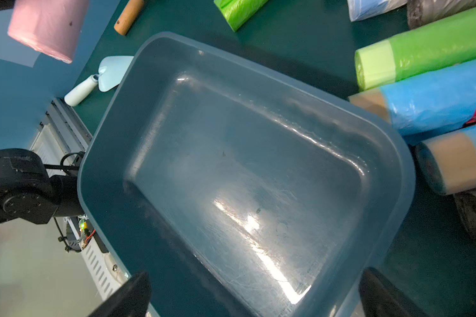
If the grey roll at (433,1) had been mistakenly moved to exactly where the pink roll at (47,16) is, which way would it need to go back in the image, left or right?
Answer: right
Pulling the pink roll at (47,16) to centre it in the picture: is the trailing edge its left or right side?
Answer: left
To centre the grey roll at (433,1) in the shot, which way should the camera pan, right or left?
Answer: right
